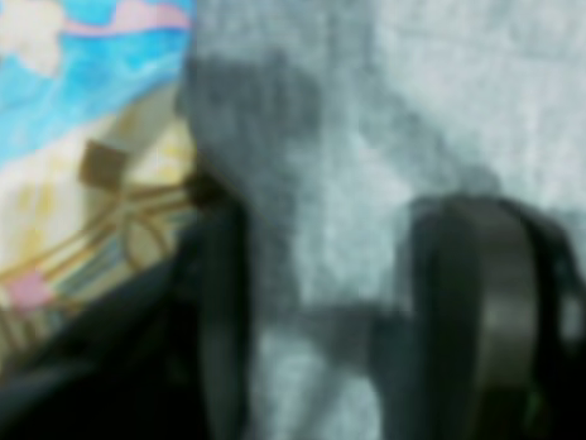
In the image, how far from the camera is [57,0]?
0.13 metres

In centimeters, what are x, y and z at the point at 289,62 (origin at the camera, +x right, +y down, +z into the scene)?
(0.0, -2.5, 11.3)

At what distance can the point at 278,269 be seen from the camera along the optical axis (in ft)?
0.36

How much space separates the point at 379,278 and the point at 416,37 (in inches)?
1.62

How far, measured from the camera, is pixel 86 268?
127 millimetres

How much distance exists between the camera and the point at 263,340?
108 millimetres

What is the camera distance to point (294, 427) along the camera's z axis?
0.11m

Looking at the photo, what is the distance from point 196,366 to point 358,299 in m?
0.03

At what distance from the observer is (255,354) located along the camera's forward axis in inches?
4.23

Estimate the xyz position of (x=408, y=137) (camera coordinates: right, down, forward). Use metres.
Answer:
(0.019, -0.013, 0.112)

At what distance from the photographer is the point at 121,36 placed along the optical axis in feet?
0.43

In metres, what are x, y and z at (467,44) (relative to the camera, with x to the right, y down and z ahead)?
(0.030, -0.030, 0.118)

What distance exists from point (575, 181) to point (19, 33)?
0.10 metres

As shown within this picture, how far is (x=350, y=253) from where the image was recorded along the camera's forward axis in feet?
0.36

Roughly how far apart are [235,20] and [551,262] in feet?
0.20

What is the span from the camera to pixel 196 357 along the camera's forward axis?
3.58 inches

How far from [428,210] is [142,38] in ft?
0.20

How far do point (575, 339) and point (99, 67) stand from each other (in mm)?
95
